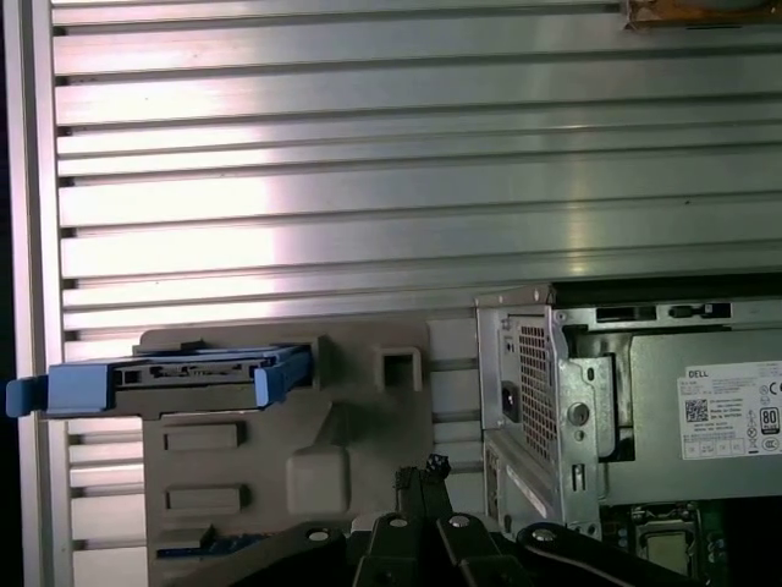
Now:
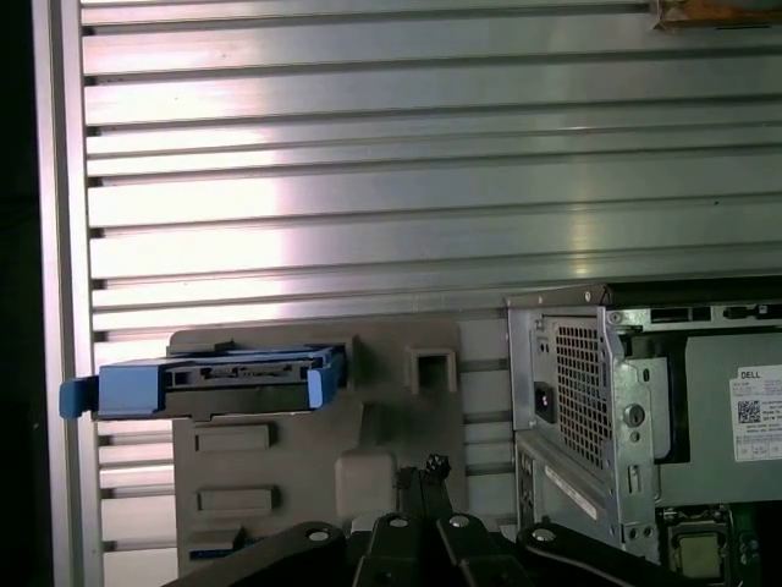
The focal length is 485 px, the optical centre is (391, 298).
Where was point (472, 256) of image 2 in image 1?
[442, 255]
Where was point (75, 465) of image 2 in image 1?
[45, 464]
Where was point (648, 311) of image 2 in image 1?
[593, 310]
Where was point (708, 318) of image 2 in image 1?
[653, 317]
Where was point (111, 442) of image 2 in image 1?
[82, 441]
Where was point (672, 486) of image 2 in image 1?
[619, 484]
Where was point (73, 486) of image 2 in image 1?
[44, 485]
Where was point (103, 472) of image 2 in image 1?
[73, 471]
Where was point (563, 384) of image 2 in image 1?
[525, 383]
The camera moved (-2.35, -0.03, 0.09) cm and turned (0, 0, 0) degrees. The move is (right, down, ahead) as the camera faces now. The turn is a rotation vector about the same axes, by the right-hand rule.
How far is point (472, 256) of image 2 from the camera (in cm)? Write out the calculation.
Same point in image 1: (442, 255)
Lens distortion: small
With the camera's turn undone = (442, 255) rotated by (0, 0, 0) degrees = (442, 255)
Shift in x = 442 − 472 = -30 px
Pixels from centre = 442 − 391 = 51 px
Depth = (focal length × move right − pixels from centre × move ahead) ÷ shift = (485 × (-2.35) − 51 × 0.09) ÷ (-30) = (-1139.75 − 4.59) ÷ (-30) = -1144.34 ÷ (-30) = 38.1 cm
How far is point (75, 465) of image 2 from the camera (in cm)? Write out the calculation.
Same point in image 1: (45, 464)
Lens distortion: small
With the camera's turn undone = (45, 464) rotated by (0, 0, 0) degrees = (45, 464)
Shift in x = 45 − 75 = -30 px
Pixels from centre = 45 − 391 = -346 px
Depth = (focal length × move right − pixels from centre × move ahead) ÷ shift = (485 × (-2.35) − (-346) × 0.09) ÷ (-30) = (-1139.75 − (-31.14)) ÷ (-30) = -1108.61 ÷ (-30) = 37.0 cm
